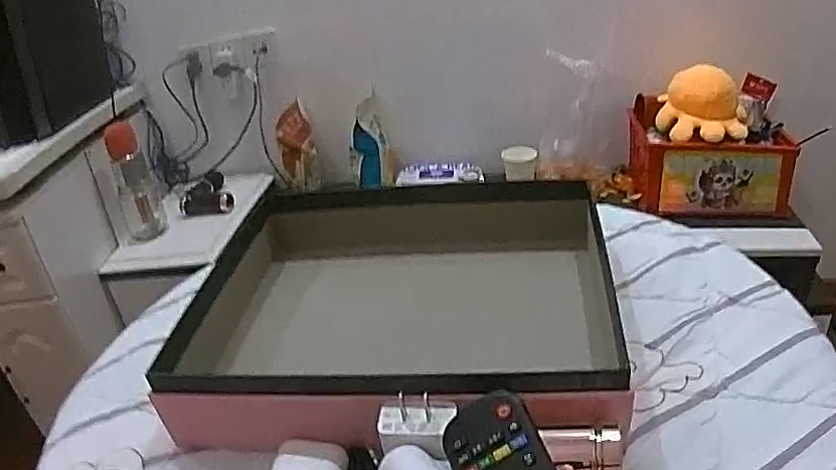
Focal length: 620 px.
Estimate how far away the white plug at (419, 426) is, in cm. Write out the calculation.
Actual size ≈ 3.5 cm
Edges: (377, 421), (444, 430)
Size in the image = √((444 − 377)² + (430 − 421)²) = 68 px
Depth = focal length × actual size / size in the image = 620 × 3.5 / 68 = 31.9 cm
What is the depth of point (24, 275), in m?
0.957
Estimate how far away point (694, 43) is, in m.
1.185
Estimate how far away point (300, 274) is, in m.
0.508
